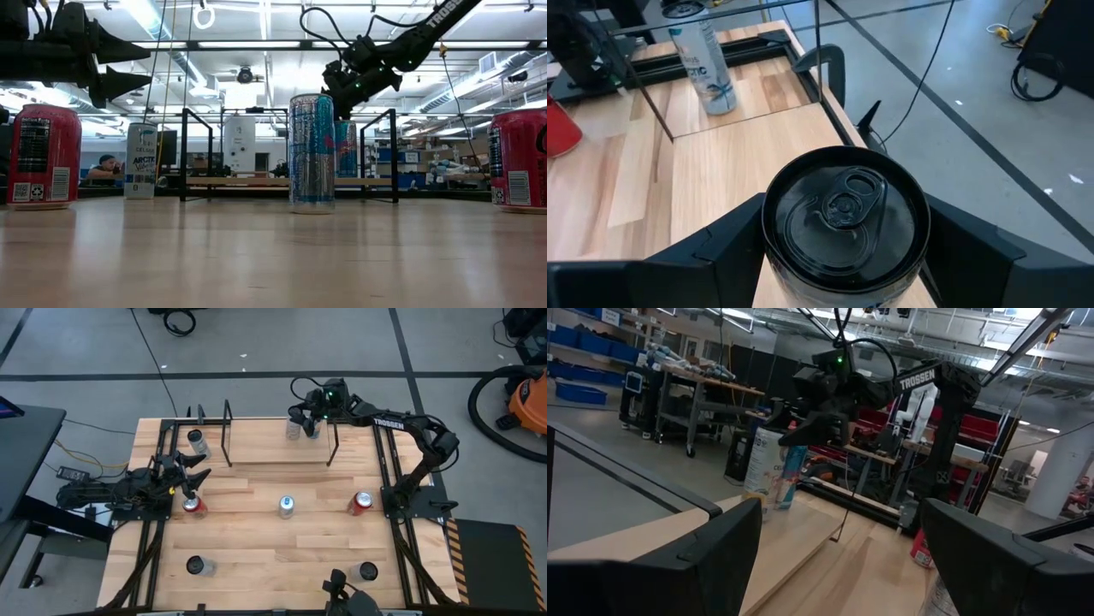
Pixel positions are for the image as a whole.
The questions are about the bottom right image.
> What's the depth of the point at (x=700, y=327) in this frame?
455.7 centimetres.
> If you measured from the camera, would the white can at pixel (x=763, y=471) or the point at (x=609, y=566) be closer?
The point at (x=609, y=566).
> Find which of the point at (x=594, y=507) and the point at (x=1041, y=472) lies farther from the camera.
The point at (x=1041, y=472).
